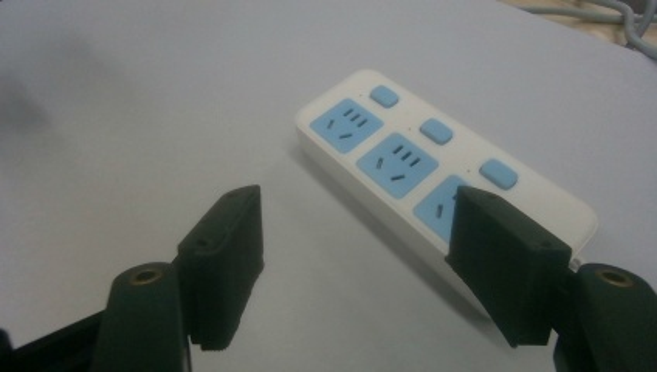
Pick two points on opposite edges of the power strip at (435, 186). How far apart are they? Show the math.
Actual span ≈ 7.3 cm
Opposite edges: (395, 232), (479, 136)
Span in pixels = √((479 - 395)² + (232 - 136)²) = 128 px
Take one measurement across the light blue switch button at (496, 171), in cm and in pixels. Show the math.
Actual span ≈ 1.8 cm
Opposite edges: (485, 162), (513, 184)
Span in pixels = √((513 - 485)² + (184 - 162)²) = 36 px
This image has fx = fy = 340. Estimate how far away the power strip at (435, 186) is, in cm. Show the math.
Distance = focal length · actual span / span in pixels = 340 · 7.3 / 128 = 19.4 cm
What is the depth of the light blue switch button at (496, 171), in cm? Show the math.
Distance = focal length · actual span / span in pixels = 340 · 1.8 / 36 = 17.0 cm
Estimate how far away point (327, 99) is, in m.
0.221
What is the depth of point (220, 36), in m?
0.325
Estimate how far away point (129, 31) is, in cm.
34.0
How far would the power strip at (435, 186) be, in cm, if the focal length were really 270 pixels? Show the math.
Distance = focal length · actual span / span in pixels = 270 · 7.3 / 128 = 15.4 cm
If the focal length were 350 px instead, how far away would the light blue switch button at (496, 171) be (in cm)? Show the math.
Distance = focal length · actual span / span in pixels = 350 · 1.8 / 36 = 17.5 cm
